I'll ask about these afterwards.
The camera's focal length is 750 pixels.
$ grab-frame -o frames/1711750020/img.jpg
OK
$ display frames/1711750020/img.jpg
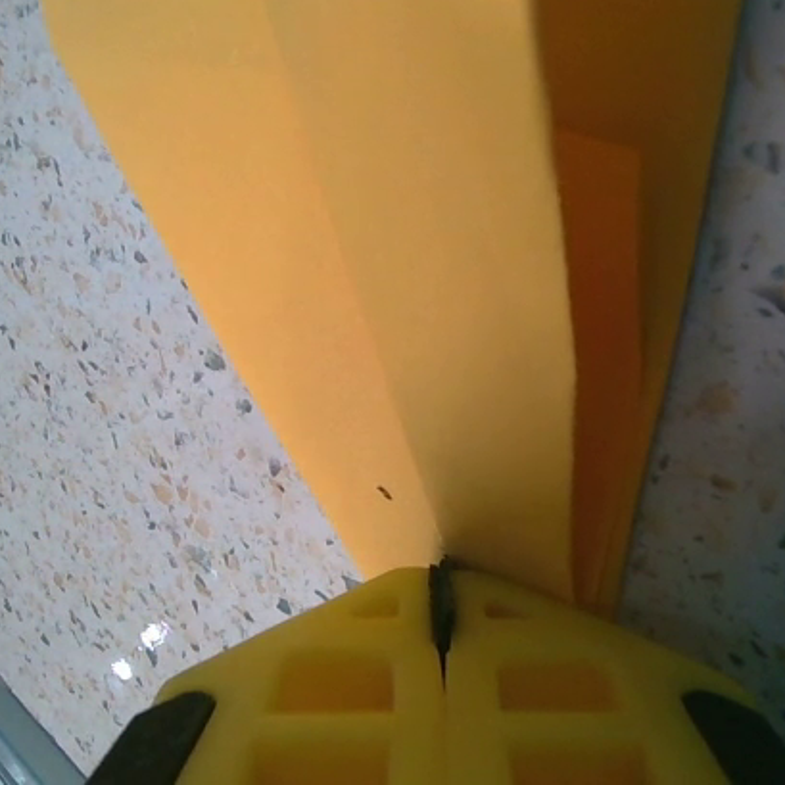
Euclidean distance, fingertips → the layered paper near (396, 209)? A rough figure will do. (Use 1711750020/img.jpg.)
5 cm

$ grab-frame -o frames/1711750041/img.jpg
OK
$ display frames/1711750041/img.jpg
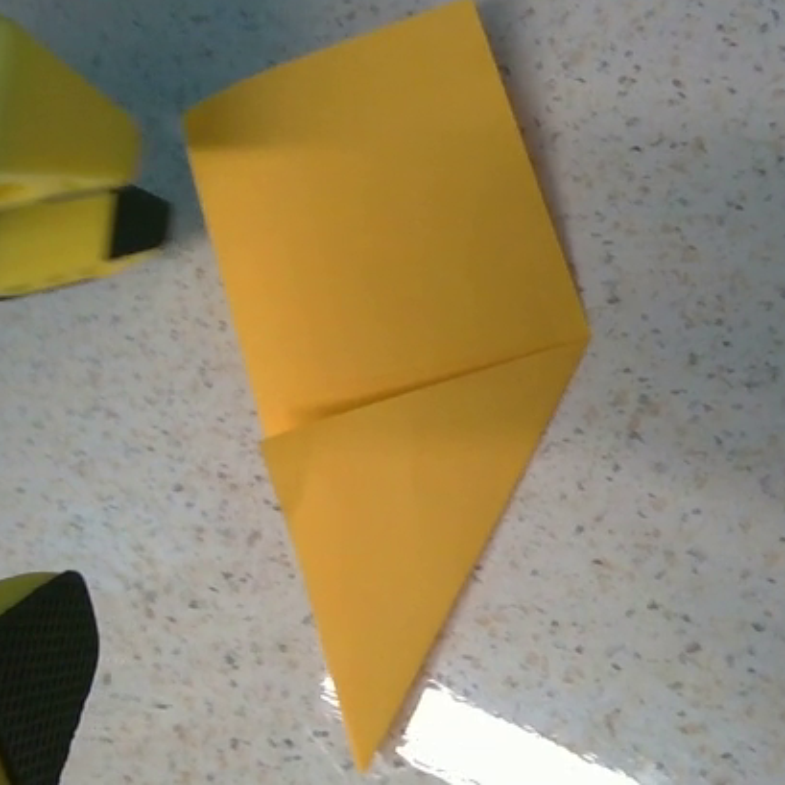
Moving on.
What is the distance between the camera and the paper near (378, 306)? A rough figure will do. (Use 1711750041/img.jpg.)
23 cm

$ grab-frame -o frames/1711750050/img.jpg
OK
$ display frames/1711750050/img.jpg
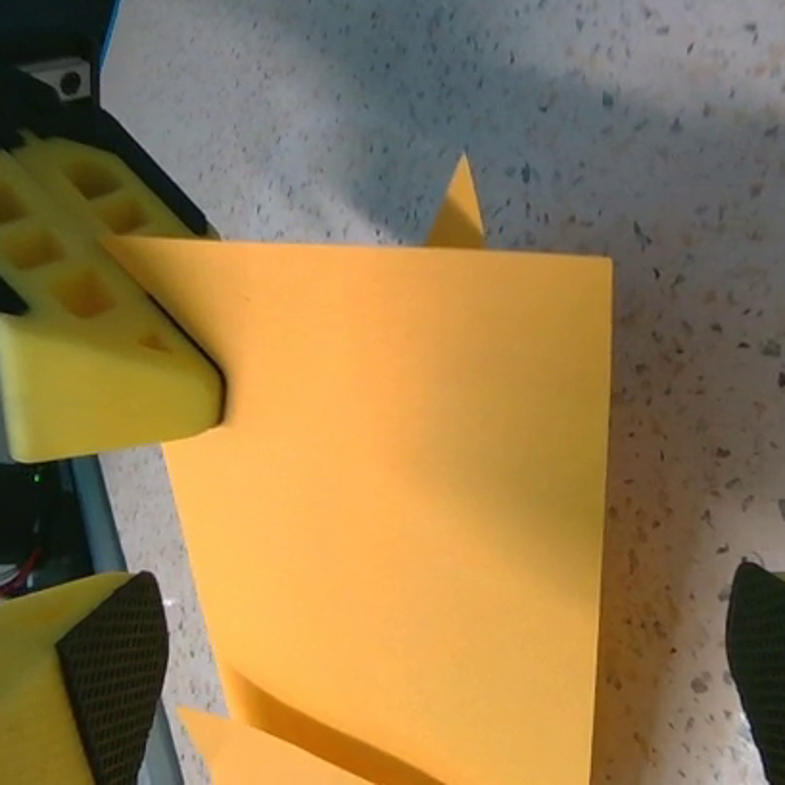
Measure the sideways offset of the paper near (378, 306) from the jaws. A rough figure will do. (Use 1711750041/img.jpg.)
2 cm left

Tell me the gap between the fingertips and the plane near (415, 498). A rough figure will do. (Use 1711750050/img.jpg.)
3 cm

